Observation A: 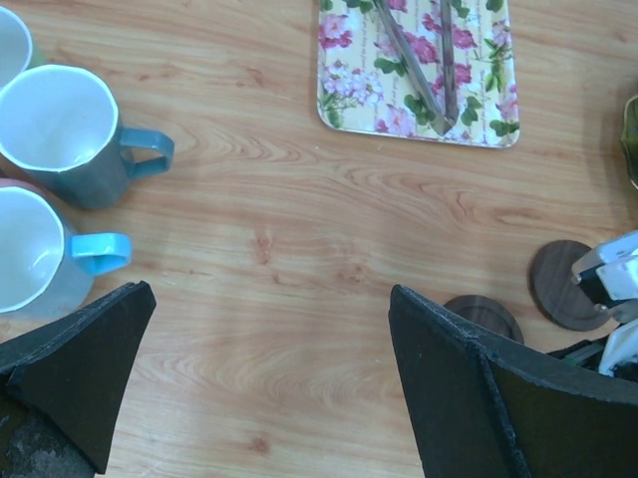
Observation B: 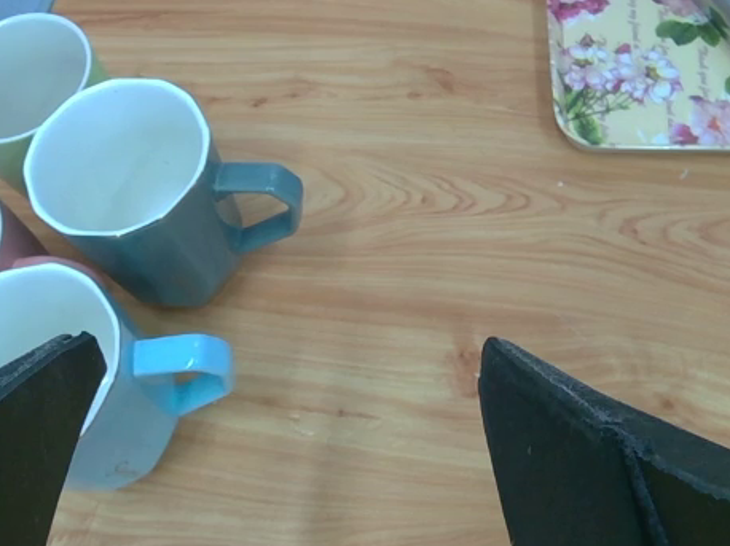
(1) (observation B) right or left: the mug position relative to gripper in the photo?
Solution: left
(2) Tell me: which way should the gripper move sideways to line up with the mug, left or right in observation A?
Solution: left
